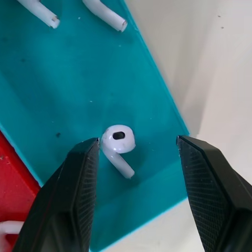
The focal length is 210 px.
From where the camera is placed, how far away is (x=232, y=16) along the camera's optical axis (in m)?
0.13

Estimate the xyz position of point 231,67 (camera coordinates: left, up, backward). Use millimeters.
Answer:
(-67, 37, -132)

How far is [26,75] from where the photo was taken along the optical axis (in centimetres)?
10.0

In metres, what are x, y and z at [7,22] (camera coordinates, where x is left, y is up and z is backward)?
(0.056, 0.049, -0.098)

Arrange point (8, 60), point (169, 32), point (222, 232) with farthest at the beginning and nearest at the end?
point (169, 32), point (8, 60), point (222, 232)

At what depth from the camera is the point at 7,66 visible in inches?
3.82

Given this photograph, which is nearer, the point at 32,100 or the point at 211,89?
the point at 32,100

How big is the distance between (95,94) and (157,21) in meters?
0.06

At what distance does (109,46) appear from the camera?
0.11 metres

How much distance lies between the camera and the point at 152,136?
0.12 m

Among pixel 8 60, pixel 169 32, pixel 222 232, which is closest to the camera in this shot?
pixel 222 232

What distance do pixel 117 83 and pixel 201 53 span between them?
0.06 meters

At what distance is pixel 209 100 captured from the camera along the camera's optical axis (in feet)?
0.43

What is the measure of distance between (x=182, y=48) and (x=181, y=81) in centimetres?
2.0

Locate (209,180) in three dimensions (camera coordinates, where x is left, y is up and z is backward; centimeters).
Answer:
(-2.7, -1.8, -6.8)

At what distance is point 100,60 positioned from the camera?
0.11 meters

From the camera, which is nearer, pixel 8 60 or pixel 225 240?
pixel 225 240

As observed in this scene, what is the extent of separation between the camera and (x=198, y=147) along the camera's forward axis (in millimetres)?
80

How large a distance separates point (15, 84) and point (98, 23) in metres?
0.05

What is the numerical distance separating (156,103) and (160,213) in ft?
0.18

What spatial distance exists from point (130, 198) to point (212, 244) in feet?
0.17

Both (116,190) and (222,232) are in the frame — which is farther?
(116,190)

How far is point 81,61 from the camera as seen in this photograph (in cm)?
10.7
